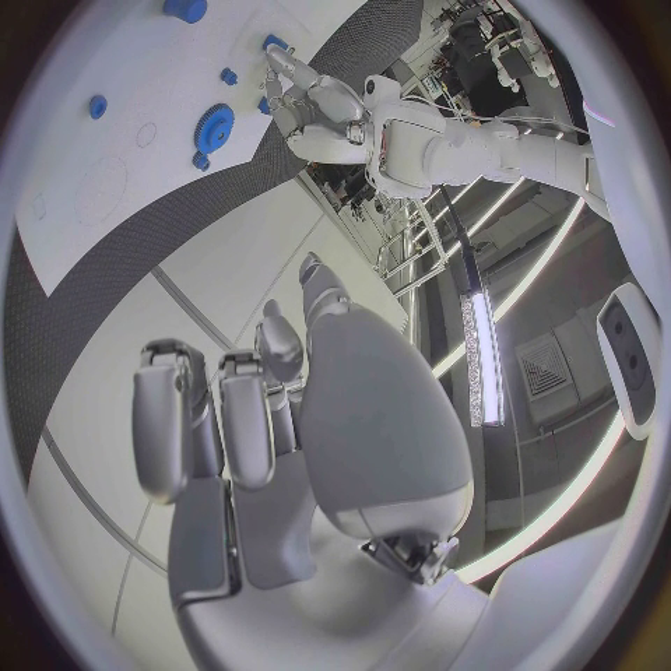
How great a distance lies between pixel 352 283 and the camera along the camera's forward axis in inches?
51.64

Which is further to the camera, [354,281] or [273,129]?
[354,281]

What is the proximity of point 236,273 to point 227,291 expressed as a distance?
0.330 ft

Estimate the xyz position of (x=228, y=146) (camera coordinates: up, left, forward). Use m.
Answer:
(0.238, 0.158, 0.217)

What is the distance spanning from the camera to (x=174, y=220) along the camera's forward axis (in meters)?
0.228

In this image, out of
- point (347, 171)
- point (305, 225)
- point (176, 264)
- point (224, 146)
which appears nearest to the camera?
point (224, 146)

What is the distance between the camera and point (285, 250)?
1.122 metres

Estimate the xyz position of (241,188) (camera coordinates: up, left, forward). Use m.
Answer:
(0.278, 0.207, 0.368)

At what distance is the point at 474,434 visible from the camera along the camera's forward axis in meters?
1.732

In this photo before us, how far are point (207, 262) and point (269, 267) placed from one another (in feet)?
1.152

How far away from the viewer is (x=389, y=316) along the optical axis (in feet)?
4.604

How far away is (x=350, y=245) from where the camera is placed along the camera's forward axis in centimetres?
127.7

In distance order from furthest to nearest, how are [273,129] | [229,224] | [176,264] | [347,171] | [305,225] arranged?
[347,171], [305,225], [229,224], [176,264], [273,129]

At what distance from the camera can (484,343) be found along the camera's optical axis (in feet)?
1.604

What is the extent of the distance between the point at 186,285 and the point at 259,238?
0.465 metres

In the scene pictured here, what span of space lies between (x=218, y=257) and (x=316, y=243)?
0.640 m

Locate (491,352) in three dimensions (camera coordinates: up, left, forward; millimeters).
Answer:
(-45, -512, 467)

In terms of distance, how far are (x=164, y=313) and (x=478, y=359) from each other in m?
1.243

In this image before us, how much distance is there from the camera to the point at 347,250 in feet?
4.213

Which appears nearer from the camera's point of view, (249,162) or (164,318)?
(249,162)

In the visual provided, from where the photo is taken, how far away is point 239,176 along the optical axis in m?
0.324

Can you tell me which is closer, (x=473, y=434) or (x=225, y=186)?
(x=225, y=186)

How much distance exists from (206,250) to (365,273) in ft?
3.380
